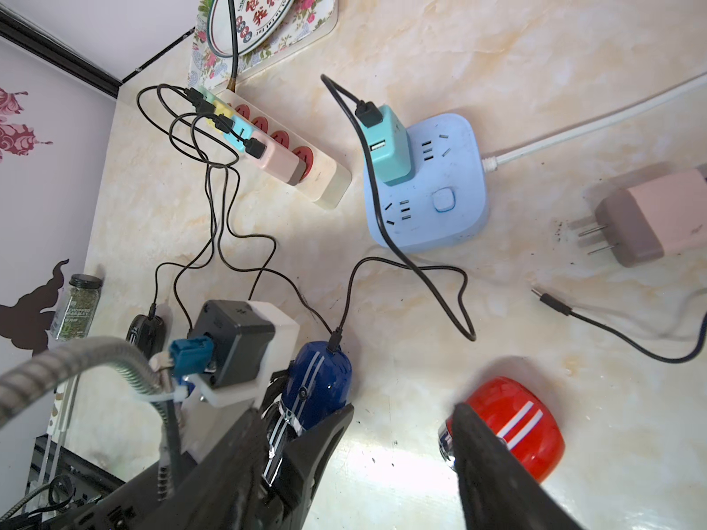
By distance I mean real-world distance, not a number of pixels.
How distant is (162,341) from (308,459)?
349 mm

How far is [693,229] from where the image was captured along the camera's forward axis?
0.160m

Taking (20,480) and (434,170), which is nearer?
(434,170)

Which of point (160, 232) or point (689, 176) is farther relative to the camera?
point (160, 232)

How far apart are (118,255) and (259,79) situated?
39.8 cm

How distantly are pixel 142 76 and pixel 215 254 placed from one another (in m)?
0.509

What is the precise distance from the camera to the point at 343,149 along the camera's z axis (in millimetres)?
326

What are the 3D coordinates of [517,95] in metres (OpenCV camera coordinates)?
(0.137, -0.132, 0.242)

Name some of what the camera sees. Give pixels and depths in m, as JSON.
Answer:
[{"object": "light blue power block", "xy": [439, 201], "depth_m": 0.227}, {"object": "teal adapter", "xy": [387, 143], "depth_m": 0.209}, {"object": "red shaver", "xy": [517, 426], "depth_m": 0.184}]

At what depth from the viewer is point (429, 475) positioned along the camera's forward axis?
0.234 m

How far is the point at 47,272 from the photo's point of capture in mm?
621

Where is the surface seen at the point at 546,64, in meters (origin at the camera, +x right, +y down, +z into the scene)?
(0.157, -0.152, 0.234)

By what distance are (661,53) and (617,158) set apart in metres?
0.073

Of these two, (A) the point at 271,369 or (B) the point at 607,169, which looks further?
(B) the point at 607,169

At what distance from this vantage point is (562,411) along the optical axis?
19.8cm

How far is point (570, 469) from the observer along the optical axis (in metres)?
0.192

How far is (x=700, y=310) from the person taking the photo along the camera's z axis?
0.173 m

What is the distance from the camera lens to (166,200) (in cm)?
49.8
